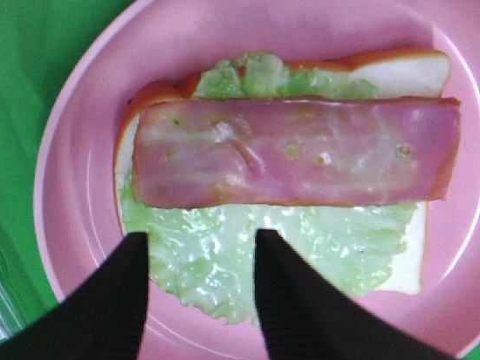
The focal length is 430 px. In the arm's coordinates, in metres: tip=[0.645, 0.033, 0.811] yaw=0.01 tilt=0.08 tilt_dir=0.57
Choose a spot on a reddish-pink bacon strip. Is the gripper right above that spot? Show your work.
Reddish-pink bacon strip: pixel (308, 150)
Going straight down, the gripper lands at: (189, 196)
Gap right in the picture ≈ 0.043 m
Gap up in the picture ≈ 0.019 m
Picture right, in the arm's axes = (cos(yaw), sin(yaw)) = (cos(0.01), sin(0.01)) = (1.000, 0.010)
Picture up, in the arm's axes = (-sin(yaw), cos(yaw)) = (-0.010, 1.000)
Move = gap right × picture right + gap up × picture up = 0.043 × (1.000, 0.010) + 0.019 × (-0.010, 1.000) = (0.043, 0.019) m
Goal = tip + move = (0.645, 0.033) + (0.043, 0.019) = (0.688, 0.052) m
Distance to move = √(0.043² + 0.019²) = 0.047 m
Lined up (within 0.02 m)? 0.047 ≥ 0.02, so no
